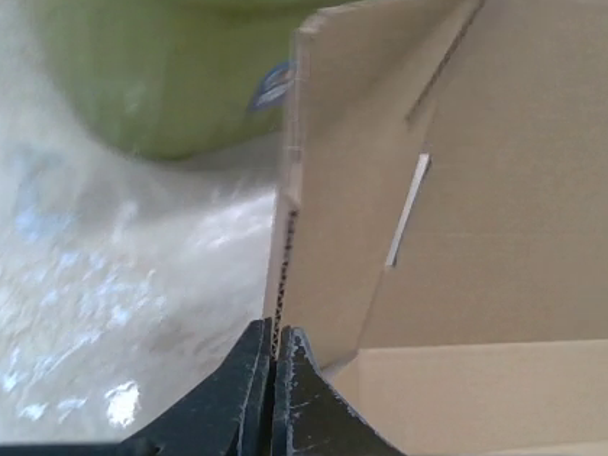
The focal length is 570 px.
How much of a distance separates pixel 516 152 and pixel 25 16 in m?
0.299

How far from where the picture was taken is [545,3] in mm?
153

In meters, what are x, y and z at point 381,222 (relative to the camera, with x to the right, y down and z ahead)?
(0.028, -0.002, 0.201)

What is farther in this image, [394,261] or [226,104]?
[226,104]

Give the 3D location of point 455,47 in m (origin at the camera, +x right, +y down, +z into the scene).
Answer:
(0.042, -0.050, 0.156)

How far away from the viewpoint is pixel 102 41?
229 mm

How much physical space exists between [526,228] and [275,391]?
159 millimetres

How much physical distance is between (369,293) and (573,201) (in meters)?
0.088

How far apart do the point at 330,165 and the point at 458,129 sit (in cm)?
4.8

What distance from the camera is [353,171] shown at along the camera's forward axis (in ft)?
0.559

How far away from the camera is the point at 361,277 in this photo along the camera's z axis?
8.69 inches

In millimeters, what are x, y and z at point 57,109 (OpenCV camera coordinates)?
(-141, -68, 324)

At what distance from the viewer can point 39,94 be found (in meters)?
0.324

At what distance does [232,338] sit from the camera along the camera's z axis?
1.004 ft

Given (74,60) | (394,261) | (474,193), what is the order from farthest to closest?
(74,60) → (394,261) → (474,193)

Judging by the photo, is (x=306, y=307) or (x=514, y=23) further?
(x=306, y=307)

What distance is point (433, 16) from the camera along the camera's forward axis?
0.145 m

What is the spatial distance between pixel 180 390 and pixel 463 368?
0.478 ft

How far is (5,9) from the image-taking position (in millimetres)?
338

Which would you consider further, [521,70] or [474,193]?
[474,193]

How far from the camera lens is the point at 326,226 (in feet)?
0.597

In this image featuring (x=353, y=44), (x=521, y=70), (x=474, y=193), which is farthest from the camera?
(x=474, y=193)
